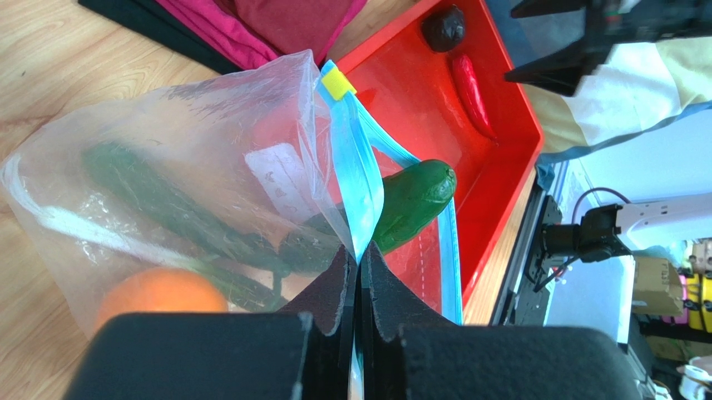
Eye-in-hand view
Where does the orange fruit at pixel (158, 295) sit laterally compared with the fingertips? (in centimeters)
left 12.9 centimeters

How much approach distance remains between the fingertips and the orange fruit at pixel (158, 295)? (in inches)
0.8 inches

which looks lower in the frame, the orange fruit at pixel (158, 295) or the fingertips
the orange fruit at pixel (158, 295)

